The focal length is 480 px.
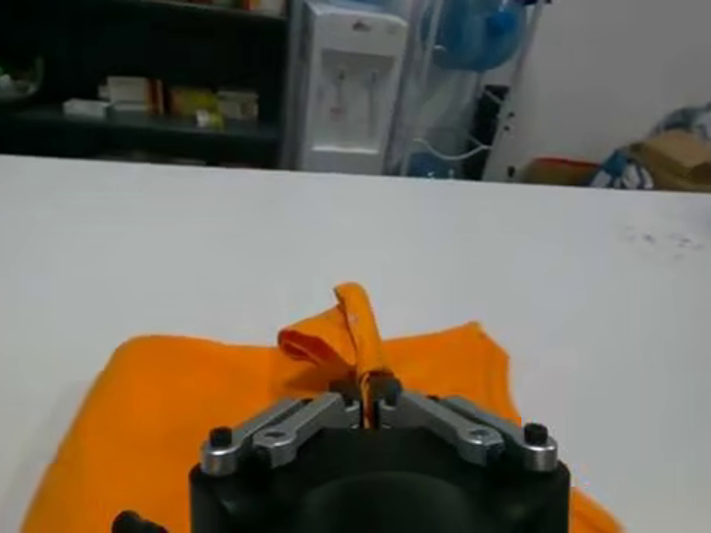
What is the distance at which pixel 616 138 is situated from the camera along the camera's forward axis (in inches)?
88.24

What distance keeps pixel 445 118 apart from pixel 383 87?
550 millimetres

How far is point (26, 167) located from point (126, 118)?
1.18m

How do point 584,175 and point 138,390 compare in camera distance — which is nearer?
point 138,390

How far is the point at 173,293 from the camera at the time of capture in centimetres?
41.0

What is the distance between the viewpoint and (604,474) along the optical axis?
32.6 centimetres

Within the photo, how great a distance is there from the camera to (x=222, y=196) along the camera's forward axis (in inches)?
22.25

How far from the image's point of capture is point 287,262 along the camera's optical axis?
18.62 inches

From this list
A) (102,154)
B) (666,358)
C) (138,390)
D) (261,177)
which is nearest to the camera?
(138,390)

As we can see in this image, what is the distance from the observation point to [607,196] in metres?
0.75

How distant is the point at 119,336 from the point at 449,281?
0.31m

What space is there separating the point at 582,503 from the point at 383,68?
4.736 ft

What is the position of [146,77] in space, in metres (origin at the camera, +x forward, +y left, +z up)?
(1.667, 0.740, 0.669)

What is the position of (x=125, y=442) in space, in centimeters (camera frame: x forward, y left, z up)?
(27.4, 13.6, -10.4)

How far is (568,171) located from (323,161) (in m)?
1.22

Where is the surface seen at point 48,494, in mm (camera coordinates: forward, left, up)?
(256, 172, -127)

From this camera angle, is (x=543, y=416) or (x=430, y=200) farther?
(x=430, y=200)

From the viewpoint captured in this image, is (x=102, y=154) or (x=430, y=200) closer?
(x=430, y=200)

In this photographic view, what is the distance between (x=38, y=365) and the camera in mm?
325

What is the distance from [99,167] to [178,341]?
0.36 meters

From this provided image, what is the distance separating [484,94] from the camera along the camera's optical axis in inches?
75.12

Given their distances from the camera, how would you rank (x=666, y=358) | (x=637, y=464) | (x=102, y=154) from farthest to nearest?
(x=102, y=154) → (x=666, y=358) → (x=637, y=464)

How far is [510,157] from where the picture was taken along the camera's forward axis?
2.19 m
